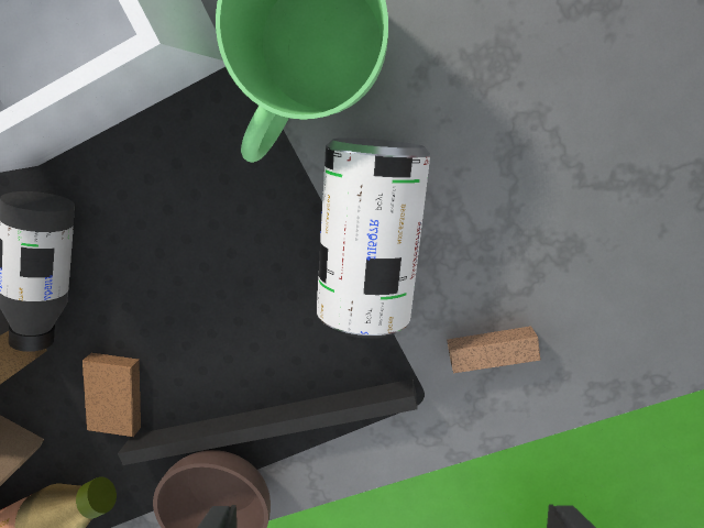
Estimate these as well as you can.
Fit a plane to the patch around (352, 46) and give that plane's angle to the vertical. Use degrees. 90
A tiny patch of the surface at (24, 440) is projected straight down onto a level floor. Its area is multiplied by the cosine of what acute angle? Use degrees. 90
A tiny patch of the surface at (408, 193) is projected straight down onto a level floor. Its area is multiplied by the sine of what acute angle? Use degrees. 50
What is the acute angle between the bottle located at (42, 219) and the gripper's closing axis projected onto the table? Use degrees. 75
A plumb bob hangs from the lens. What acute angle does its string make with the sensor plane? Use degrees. 72
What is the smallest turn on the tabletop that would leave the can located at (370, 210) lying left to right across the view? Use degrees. 86
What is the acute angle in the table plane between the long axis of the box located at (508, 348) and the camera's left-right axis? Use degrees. 12
